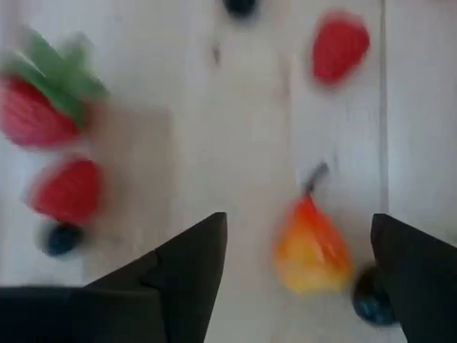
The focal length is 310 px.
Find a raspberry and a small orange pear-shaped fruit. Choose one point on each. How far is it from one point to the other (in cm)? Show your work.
Raspberry: pixel (340, 47), depth ≈ 12.9 cm
Small orange pear-shaped fruit: pixel (310, 252), depth ≈ 11.3 cm
Gap across the image ≈ 8.3 cm
Depth gap = 12.9 - 11.3 = 1.6 cm
Distance = √(gap across the image² + depth gap²) = √(8.3² + 1.6²) = 8.5 cm
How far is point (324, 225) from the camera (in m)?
0.118
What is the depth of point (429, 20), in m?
0.144
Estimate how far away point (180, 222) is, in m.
0.137
